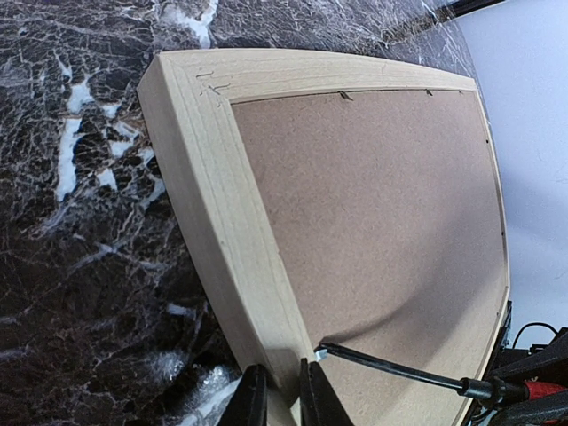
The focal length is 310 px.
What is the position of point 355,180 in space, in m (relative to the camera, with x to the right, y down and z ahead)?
(0.038, -0.016, 0.141)

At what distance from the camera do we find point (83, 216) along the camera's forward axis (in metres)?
0.079

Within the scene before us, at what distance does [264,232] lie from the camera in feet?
0.303

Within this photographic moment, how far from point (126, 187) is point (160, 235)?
0.75 inches

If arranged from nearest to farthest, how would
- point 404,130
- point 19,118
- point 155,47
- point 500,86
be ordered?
point 19,118
point 155,47
point 404,130
point 500,86

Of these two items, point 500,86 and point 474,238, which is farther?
point 500,86

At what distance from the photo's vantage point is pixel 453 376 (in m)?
0.214

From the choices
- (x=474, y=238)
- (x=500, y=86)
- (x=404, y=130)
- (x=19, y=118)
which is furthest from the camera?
(x=500, y=86)

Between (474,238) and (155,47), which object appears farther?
(474,238)

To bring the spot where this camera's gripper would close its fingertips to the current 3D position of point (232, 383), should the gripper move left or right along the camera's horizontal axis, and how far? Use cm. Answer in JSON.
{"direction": "left", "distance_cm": 2.0}

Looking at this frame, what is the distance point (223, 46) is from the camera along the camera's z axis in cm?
11.5

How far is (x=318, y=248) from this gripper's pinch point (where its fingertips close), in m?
0.051

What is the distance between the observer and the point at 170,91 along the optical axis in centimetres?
7.8

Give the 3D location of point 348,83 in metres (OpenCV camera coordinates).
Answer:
(0.035, -0.063, 0.136)

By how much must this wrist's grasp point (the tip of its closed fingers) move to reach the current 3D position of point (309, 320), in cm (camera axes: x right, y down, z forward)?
(1.0, -1.3, 2.1)

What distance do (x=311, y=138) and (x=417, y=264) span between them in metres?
0.109

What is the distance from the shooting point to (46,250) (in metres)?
0.070

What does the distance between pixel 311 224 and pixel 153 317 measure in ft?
0.224

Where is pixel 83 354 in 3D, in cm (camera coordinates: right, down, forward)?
(-5.9, 4.3, 7.3)

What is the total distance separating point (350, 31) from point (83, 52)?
0.560 ft

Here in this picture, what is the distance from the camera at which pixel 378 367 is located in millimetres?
110

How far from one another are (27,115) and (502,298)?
53.0 cm

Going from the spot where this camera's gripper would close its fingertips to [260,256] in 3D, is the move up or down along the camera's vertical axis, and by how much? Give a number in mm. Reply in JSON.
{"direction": "up", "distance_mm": 41}

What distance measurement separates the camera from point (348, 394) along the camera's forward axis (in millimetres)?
126

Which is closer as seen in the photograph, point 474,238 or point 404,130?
point 404,130

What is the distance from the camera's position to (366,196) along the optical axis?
0.146 meters

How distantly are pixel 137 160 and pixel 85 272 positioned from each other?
0.128ft
